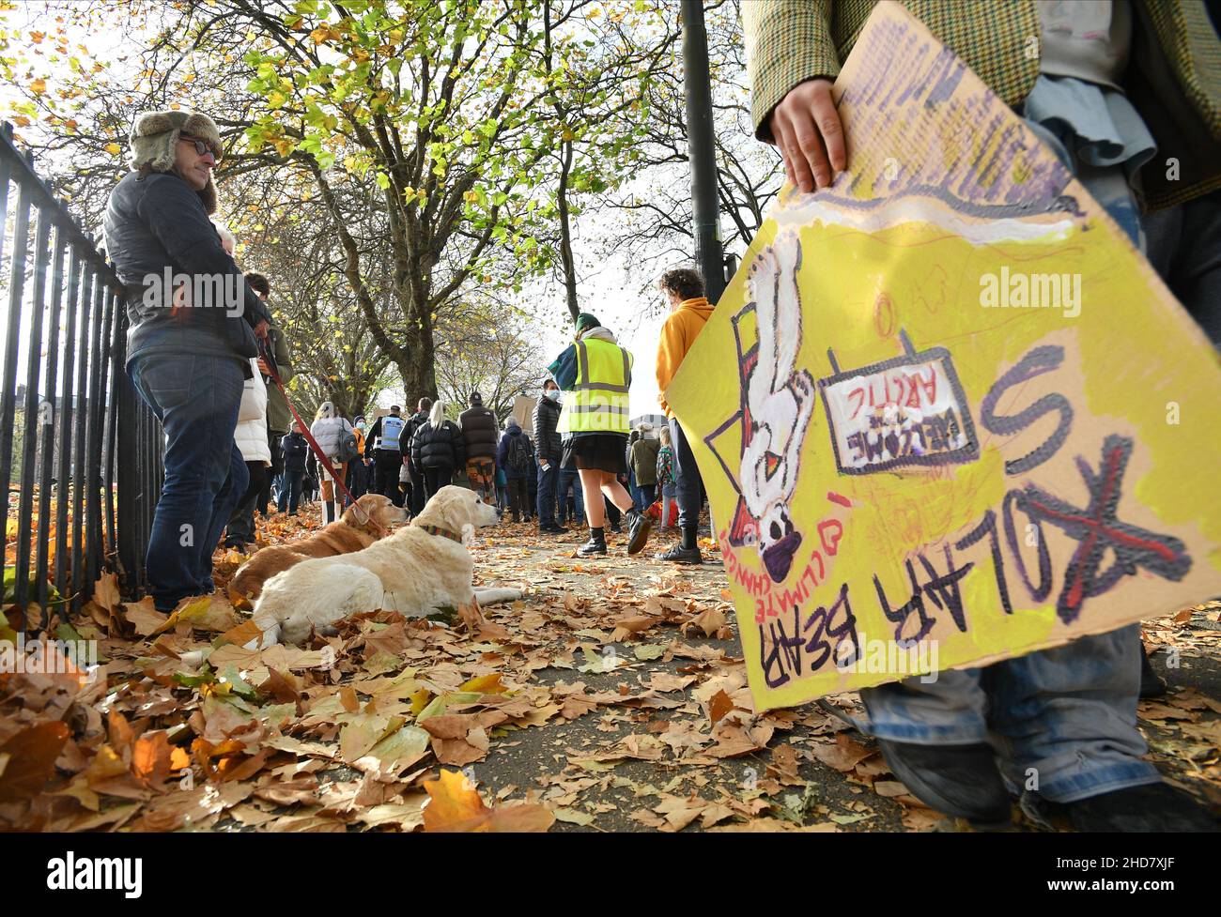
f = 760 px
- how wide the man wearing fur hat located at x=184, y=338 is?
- Approximately 44 cm.
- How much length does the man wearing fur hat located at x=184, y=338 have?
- Approximately 156 cm.
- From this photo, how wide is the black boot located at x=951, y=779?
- Approximately 12 cm.
